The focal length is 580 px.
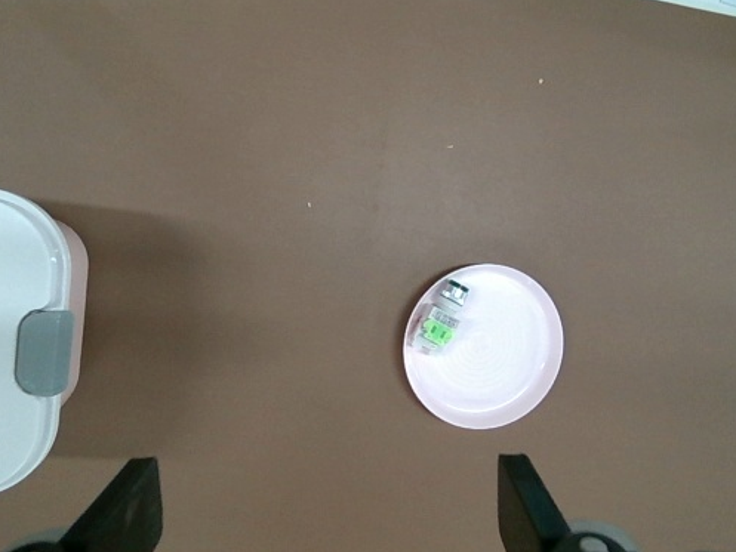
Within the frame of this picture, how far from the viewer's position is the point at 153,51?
573mm

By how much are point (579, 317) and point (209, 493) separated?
1.509 feet

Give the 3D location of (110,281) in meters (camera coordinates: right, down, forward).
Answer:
(-0.265, 0.006, 0.587)

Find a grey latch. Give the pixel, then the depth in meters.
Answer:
(45, 352), 0.436 meters

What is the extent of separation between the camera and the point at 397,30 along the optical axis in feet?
1.993

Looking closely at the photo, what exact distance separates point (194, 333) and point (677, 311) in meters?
0.562

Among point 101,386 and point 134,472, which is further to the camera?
point 101,386

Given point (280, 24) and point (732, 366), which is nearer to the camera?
point (280, 24)

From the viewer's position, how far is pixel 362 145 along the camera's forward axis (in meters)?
0.613

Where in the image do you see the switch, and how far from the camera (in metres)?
(443, 324), 0.614 metres

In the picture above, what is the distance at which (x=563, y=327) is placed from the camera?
0.668m

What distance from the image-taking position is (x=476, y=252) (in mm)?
643

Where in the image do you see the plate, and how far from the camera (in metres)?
(513, 367), 0.660 metres

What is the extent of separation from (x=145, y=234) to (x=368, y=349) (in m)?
0.265

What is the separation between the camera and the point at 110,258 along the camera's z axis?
585 mm

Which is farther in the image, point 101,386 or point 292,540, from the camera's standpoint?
point 292,540

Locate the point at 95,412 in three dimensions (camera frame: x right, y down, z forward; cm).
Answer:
(-28.3, 14.2, 59.7)

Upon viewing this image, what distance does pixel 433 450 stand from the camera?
657mm

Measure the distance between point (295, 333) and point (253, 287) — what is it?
2.62 inches

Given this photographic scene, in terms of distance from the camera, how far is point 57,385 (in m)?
0.443
